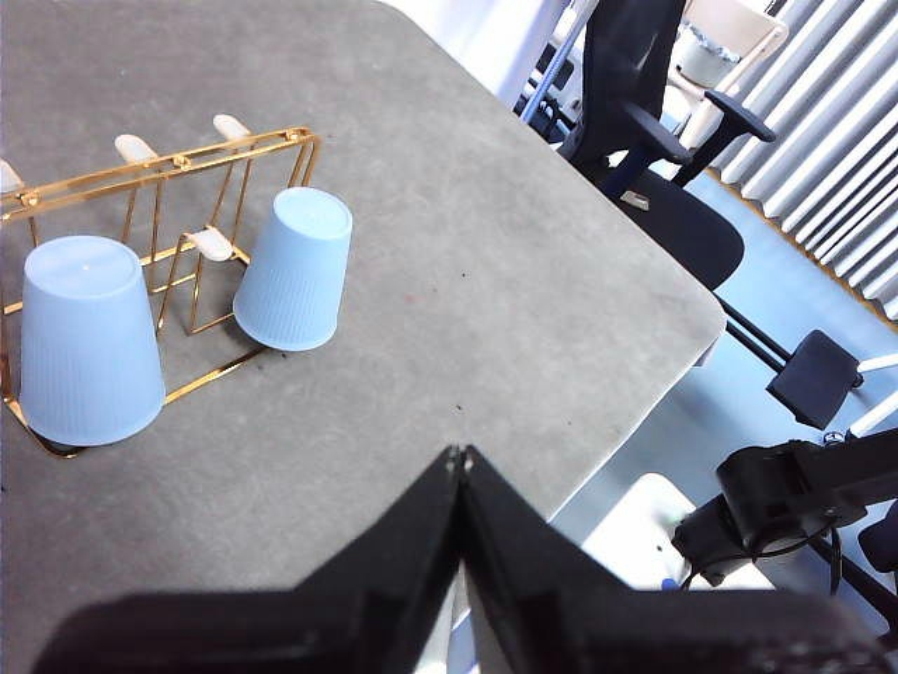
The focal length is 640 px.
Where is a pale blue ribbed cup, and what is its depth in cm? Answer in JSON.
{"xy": [288, 295], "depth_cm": 48.5}
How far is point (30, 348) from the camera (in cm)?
35.1
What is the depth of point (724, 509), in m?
0.572
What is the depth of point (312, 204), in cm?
47.3
